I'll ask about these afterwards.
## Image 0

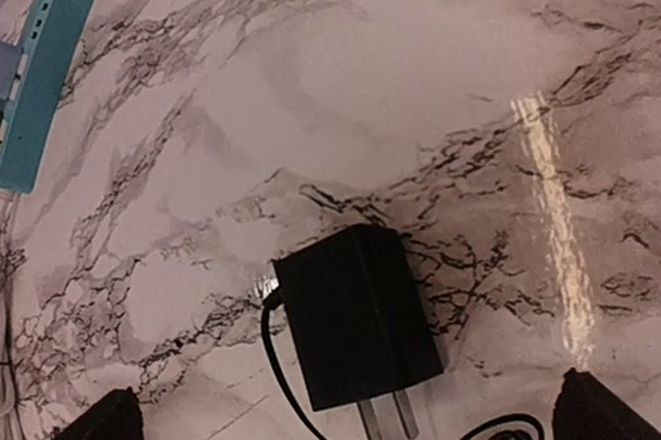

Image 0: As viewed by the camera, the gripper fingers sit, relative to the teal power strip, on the right.
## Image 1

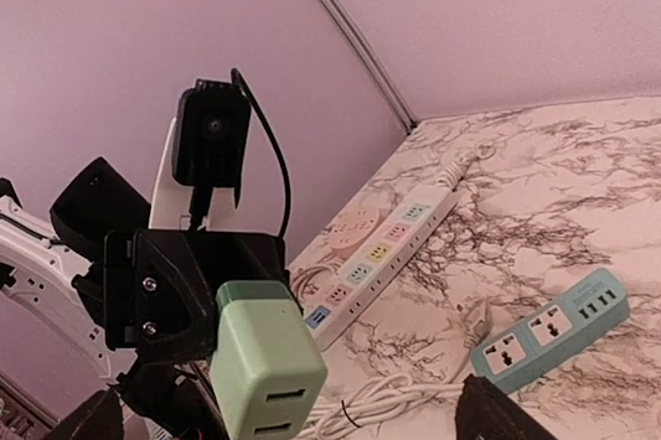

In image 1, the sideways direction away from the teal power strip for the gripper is left.
